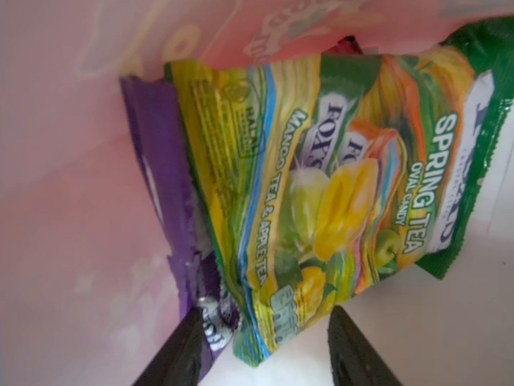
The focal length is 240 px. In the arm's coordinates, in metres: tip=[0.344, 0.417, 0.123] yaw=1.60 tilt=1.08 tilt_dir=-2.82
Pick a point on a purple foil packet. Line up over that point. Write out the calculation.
Purple foil packet: at (173, 172)
Spot straight below the gripper: (267, 319)
Error right in the image ≈ 0.003 m
Error up in the image ≈ 0.029 m
Image right, in the arm's axes = (cos(yaw), sin(yaw)) = (cos(1.60), sin(1.60)) = (-0.029, 1.000)
Image up, in the arm's axes = (-sin(yaw), cos(yaw)) = (-1.000, -0.029)
Move = error right · image right + error up · image up = 0.003 · (-0.029, 1.000) + 0.029 · (-1.000, -0.029) = (-0.029, 0.002) m
New position = tip + move = (0.344, 0.417) + (-0.029, 0.002) = (0.315, 0.419) m
Distance to move = √((-0.029)² + 0.002²) = 0.029 m
Already lined up (within 0.02 m)? 0.029 ≥ 0.02, so no
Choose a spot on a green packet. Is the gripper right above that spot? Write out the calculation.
Green packet: at (342, 150)
Spot straight below the gripper: (267, 319)
Error right in the image ≈ 0.041 m
Error up in the image ≈ 0.046 m
Image right, in the arm's axes = (cos(yaw), sin(yaw)) = (cos(1.60), sin(1.60)) = (-0.029, 1.000)
Image up, in the arm's axes = (-sin(yaw), cos(yaw)) = (-1.000, -0.029)
Move = error right · image right + error up · image up = 0.041 · (-0.029, 1.000) + 0.046 · (-1.000, -0.029) = (-0.047, 0.040) m
New position = tip + move = (0.344, 0.417) + (-0.047, 0.040) = (0.297, 0.457) m
Distance to move = √((-0.047)² + 0.040²) = 0.062 m
Lined up (within 0.02 m)? 0.062 ≥ 0.02, so no
